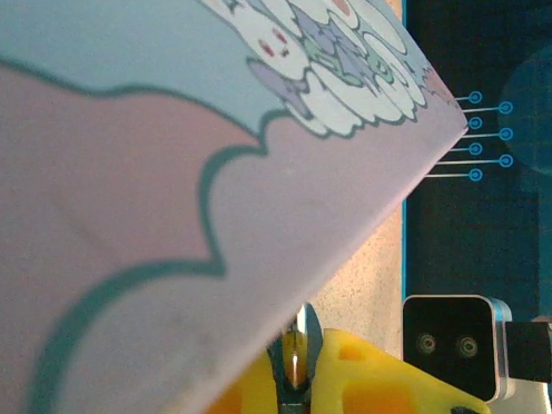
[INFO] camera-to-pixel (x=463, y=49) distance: 613 millimetres.
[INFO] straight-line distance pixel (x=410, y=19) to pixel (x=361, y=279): 436 millimetres.
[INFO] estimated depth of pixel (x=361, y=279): 440 millimetres.
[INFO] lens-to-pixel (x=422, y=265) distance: 639 millimetres.
